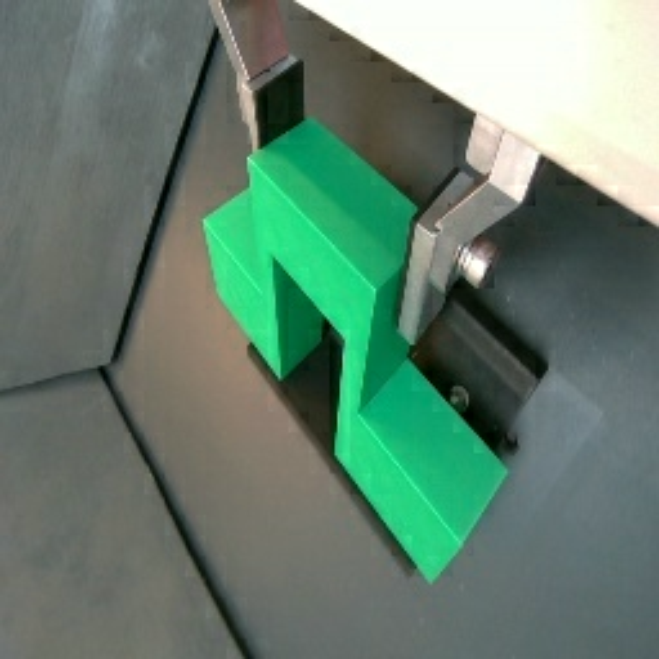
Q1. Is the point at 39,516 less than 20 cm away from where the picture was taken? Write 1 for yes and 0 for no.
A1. 0

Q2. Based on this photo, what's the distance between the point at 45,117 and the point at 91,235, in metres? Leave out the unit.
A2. 0.069

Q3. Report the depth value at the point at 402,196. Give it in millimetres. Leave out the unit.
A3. 138

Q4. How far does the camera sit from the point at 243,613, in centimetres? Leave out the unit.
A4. 28.1

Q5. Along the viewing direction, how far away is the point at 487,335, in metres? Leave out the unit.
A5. 0.145

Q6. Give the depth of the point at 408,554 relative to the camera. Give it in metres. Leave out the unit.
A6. 0.176

